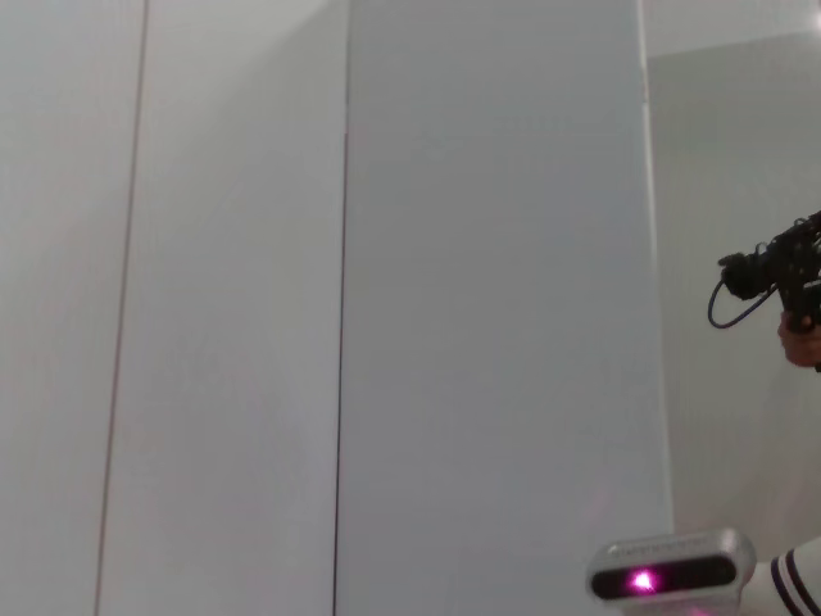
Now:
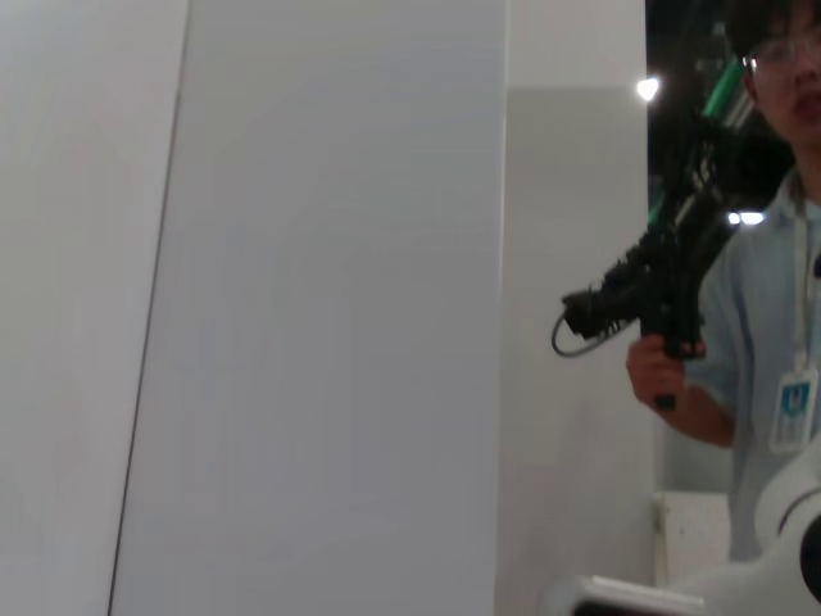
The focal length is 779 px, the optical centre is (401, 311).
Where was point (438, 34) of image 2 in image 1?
[572, 37]
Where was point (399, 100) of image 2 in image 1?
[541, 107]
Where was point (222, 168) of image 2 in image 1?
[389, 196]
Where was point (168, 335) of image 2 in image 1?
[360, 346]
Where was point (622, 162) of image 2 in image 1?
[808, 109]
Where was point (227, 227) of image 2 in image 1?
[399, 247]
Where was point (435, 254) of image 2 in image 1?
[588, 247]
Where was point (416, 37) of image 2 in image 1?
[551, 45]
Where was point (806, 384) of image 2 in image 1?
out of view
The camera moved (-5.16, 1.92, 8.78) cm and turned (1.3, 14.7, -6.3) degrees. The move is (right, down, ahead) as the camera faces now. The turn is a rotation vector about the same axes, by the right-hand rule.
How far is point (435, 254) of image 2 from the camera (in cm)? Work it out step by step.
Match in image 1: (588, 247)
Lens distortion: small
With the camera's turn undone = (588, 247) rotated by (-1.3, -14.7, 6.3) degrees = (390, 276)
Parallax in x = 390 - 435 = -45 px
Pixels from centre = 390 - 401 = -11 px
Depth = (focal length * move right - pixels from centre * move ahead) / parallax = (779 * (-5.16) - (-11) * 8.78) / (-45) = (-4019.64 - (-96.58)) / (-45) = -3923.06 / (-45) = 87.2 cm
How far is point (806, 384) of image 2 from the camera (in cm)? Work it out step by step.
Match in image 1: out of view, so can't triangulate
Depth by eye ≈ 97.0 cm
